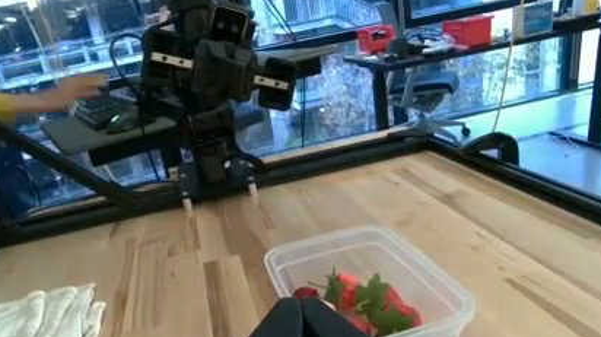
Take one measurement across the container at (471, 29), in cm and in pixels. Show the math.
Physical size ≈ 23.3 cm
Opposite edges: (442, 30), (490, 30)
Size in the image = 490 - 442 = 48 px
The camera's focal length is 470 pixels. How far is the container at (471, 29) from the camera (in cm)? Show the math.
Depth = focal length · physical size / size in the image = 470 · 23.3 / 48 = 228.1 cm
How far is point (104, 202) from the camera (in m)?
0.787
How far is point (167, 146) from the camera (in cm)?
111.0
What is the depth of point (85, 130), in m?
1.121
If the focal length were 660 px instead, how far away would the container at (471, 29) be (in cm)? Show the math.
Depth = focal length · physical size / size in the image = 660 · 23.3 / 48 = 320.4 cm
